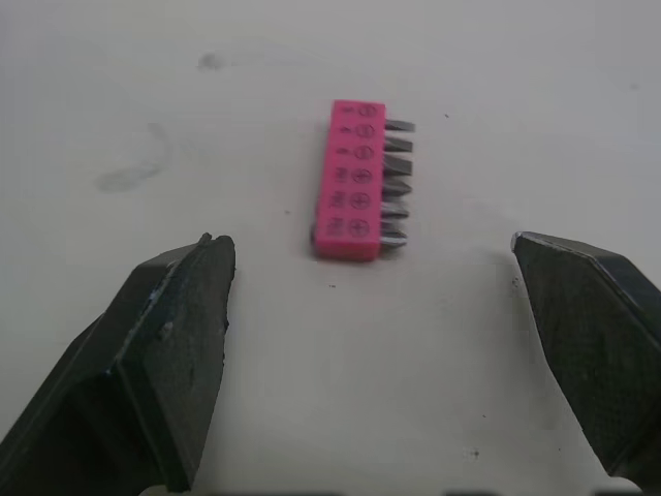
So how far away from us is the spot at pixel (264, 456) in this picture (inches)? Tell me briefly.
Its depth is about 3.3 inches.
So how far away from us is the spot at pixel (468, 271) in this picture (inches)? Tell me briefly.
Its depth is about 4.0 inches.
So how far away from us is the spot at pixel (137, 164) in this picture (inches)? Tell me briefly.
Its depth is about 4.6 inches.
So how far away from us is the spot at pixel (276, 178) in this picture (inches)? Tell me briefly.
Its depth is about 4.3 inches.
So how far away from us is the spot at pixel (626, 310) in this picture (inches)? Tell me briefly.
Its depth is about 2.4 inches.
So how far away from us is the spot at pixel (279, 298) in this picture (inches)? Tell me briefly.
Its depth is about 3.9 inches.
